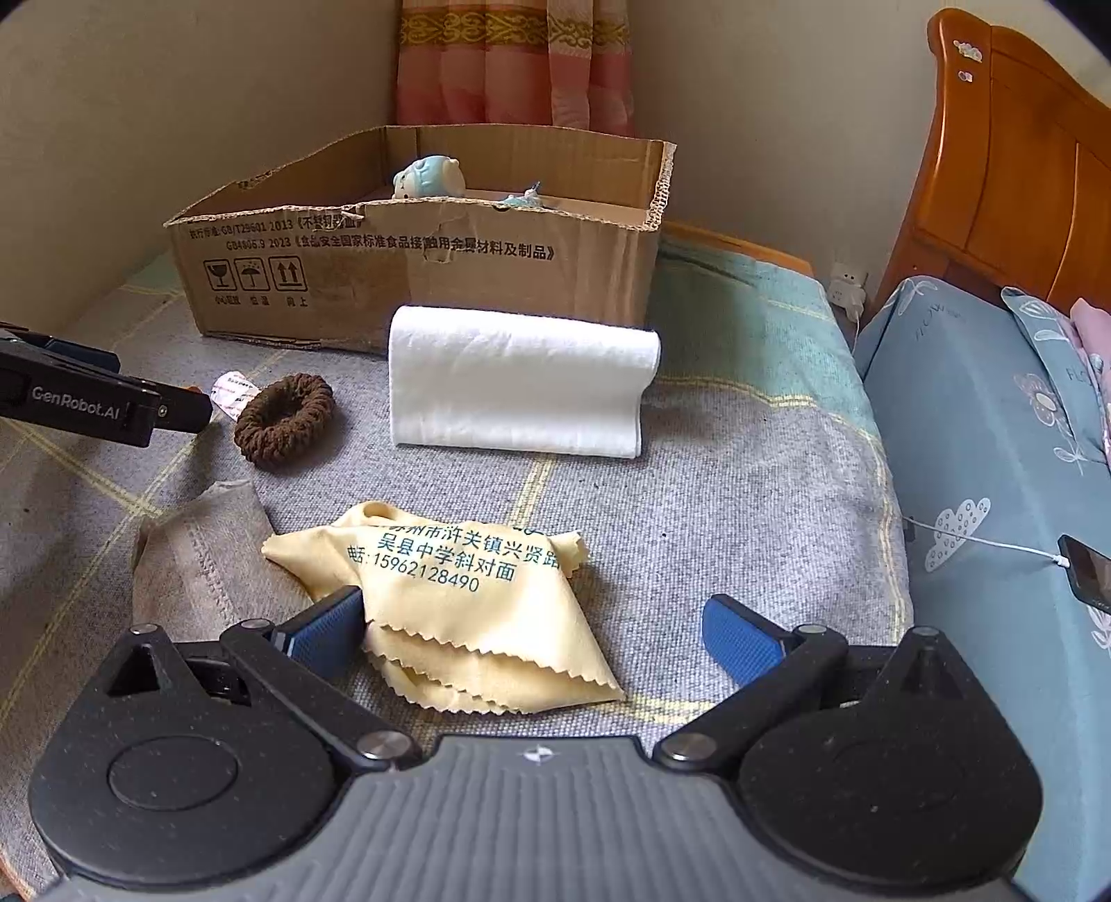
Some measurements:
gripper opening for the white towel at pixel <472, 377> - 2 in.
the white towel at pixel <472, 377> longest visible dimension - 4 in.
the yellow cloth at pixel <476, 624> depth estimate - 5 in.
